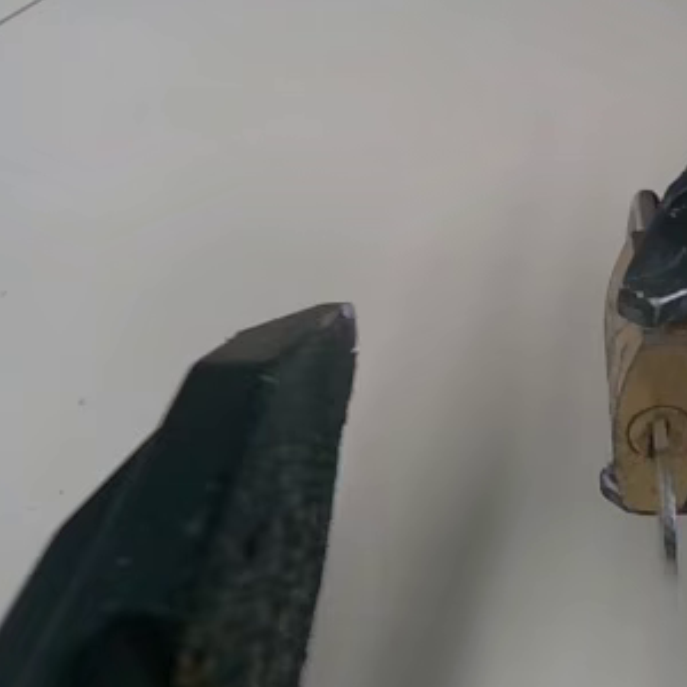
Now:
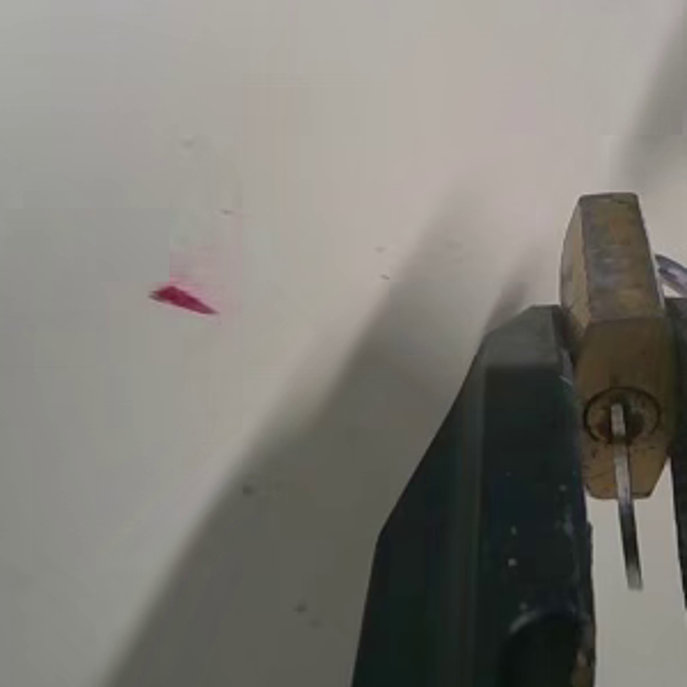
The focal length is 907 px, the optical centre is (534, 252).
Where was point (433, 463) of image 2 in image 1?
on the gripper
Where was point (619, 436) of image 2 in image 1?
on the gripper
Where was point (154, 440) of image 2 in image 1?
out of view
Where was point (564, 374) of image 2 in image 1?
on the gripper
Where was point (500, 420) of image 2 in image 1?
on the gripper
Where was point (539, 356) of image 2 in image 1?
on the gripper
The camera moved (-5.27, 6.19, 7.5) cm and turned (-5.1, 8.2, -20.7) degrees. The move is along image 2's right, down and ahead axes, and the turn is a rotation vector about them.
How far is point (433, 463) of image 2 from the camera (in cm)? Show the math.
Same point in image 1: it moves with the camera, so can't triangulate
Estimated depth ≈ 7.7 cm
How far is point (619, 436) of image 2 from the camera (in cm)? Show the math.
Same point in image 1: it moves with the camera, so can't triangulate
Estimated depth ≈ 9.3 cm
